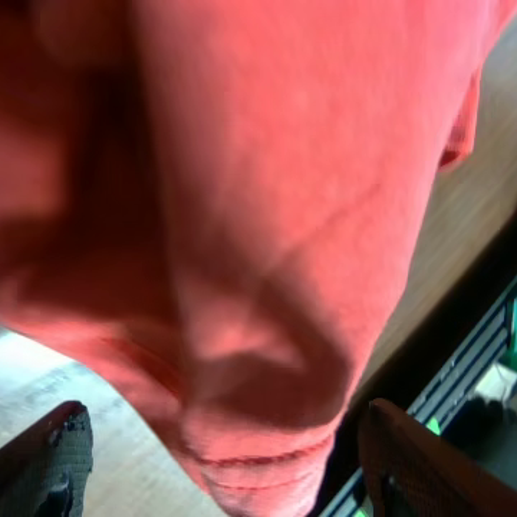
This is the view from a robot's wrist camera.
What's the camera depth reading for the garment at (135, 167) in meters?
0.088
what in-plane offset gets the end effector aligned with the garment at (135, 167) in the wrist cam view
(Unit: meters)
left by 0.016 and up by 0.049
